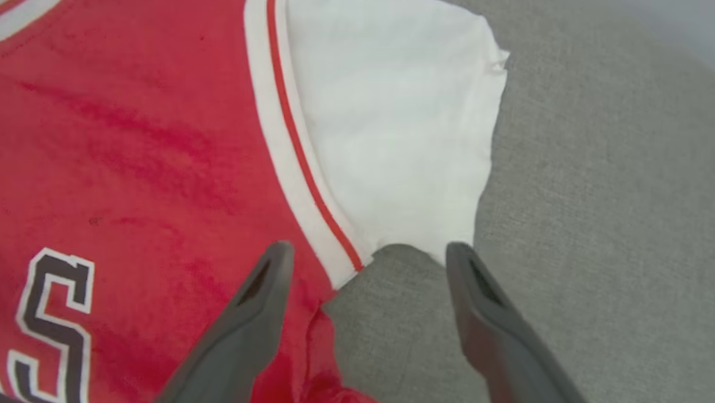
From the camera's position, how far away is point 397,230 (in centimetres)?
17.2

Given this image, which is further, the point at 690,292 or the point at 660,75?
the point at 660,75

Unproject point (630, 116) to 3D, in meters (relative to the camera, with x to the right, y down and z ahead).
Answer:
(0.161, -0.050, 0.226)

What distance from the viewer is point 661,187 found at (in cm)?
21.9

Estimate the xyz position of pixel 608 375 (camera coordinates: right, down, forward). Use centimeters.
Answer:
(12.8, 8.8, 18.5)

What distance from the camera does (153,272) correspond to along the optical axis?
14.5 cm

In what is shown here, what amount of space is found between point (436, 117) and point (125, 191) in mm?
136

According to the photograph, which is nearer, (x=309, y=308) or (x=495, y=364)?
(x=495, y=364)

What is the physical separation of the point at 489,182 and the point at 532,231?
0.03 meters

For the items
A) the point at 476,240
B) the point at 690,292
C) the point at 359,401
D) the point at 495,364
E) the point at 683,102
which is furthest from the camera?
the point at 683,102

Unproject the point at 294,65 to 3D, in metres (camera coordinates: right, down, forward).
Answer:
(-0.027, -0.059, 0.173)

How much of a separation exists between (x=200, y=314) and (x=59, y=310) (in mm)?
48

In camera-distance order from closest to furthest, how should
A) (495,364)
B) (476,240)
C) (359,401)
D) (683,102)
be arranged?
1. (495,364)
2. (359,401)
3. (476,240)
4. (683,102)

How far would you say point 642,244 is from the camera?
0.676 ft

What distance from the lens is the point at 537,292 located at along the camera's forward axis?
18.4cm

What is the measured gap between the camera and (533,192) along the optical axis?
0.20 meters

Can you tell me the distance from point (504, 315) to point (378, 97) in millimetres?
123

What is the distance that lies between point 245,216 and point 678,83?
284 millimetres

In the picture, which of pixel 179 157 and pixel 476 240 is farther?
pixel 476 240

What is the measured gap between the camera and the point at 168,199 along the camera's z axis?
154 mm

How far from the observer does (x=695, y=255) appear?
0.21m

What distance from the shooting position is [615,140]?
8.56 inches

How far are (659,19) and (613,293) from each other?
343 mm
